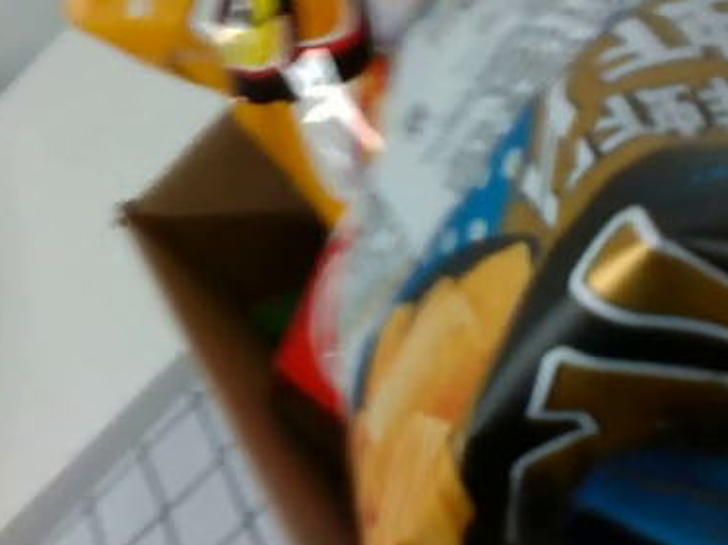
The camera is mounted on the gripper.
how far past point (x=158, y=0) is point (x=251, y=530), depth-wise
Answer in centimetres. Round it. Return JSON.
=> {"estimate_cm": 16}
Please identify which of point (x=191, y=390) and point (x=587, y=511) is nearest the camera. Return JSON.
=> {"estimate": "point (x=587, y=511)"}
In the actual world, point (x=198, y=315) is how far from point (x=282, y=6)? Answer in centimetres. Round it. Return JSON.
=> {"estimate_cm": 11}
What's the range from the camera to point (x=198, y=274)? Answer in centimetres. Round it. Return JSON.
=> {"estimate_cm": 43}
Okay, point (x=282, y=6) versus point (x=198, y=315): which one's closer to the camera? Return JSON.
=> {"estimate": "point (x=282, y=6)"}
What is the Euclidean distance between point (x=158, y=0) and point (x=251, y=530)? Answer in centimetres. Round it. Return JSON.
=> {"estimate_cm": 26}
